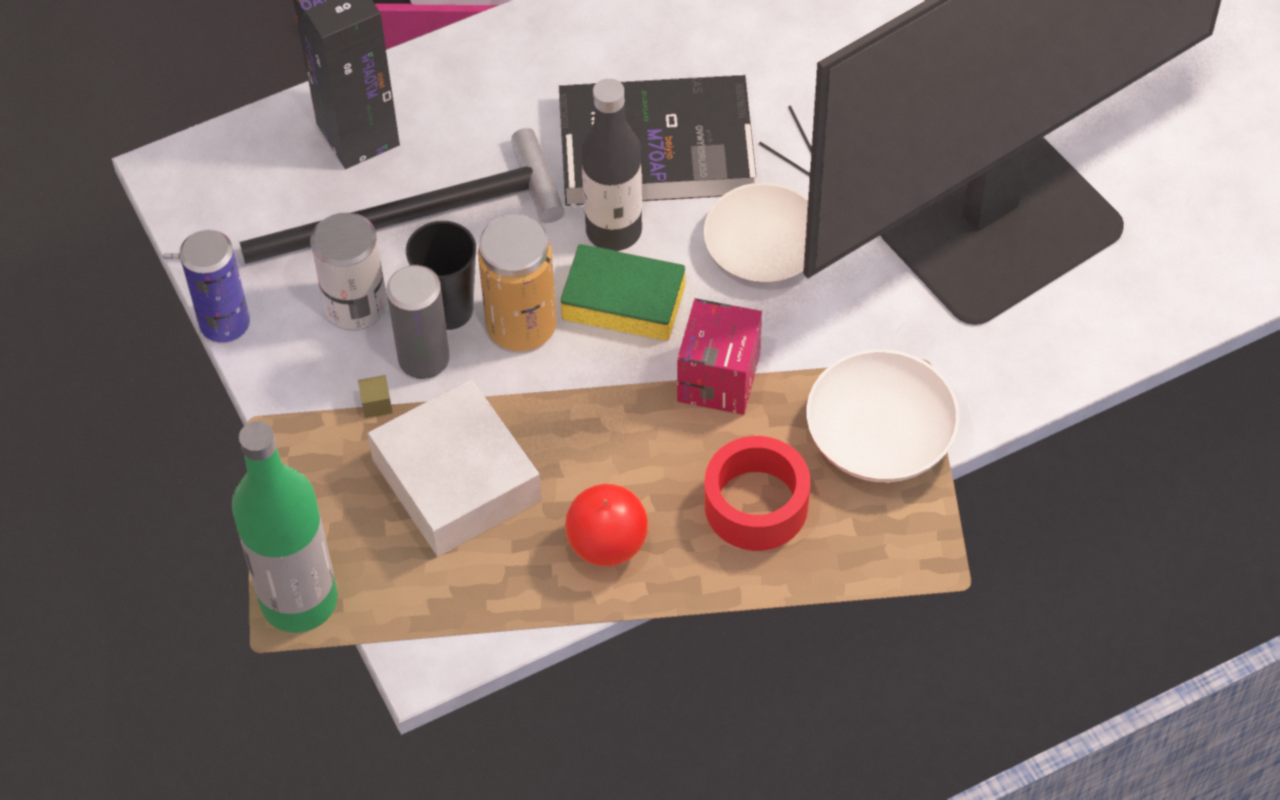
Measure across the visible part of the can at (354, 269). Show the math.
Physical size ~ 6.5 cm
Opposite edges: (317, 276), (381, 265)
Size in pixels = sqrt((381 - 317)**2 + (276 - 265)**2) = 65 px
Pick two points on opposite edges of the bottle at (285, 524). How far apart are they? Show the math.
Physical size ~ 7.4 cm
Opposite edges: (239, 536), (319, 516)
Size in pixels = sqrt((319 - 239)**2 + (536 - 516)**2) = 82 px
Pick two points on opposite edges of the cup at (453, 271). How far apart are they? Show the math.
Physical size ~ 9.6 cm
Opposite edges: (426, 224), (473, 305)
Size in pixels = sqrt((473 - 426)**2 + (305 - 224)**2) = 94 px
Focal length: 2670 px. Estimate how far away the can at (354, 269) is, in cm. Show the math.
Distance from the camera = focal length * physical size / size in pixels = 2670 * 6.5 / 65 = 267.0 cm
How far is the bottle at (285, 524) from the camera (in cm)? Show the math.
Distance from the camera = focal length * physical size / size in pixels = 2670 * 7.4 / 82 = 241.0 cm
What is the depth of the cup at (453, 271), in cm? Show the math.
Distance from the camera = focal length * physical size / size in pixels = 2670 * 9.6 / 94 = 272.7 cm
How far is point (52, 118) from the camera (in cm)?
373.1
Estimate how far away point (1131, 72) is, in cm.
271.8
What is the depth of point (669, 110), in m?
2.86
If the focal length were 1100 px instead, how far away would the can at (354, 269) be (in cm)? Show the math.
Distance from the camera = focal length * physical size / size in pixels = 1100 * 6.5 / 65 = 110.0 cm
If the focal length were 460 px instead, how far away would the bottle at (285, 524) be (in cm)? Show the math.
Distance from the camera = focal length * physical size / size in pixels = 460 * 7.4 / 82 = 41.5 cm
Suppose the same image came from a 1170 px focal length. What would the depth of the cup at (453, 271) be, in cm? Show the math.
Distance from the camera = focal length * physical size / size in pixels = 1170 * 9.6 / 94 = 119.5 cm
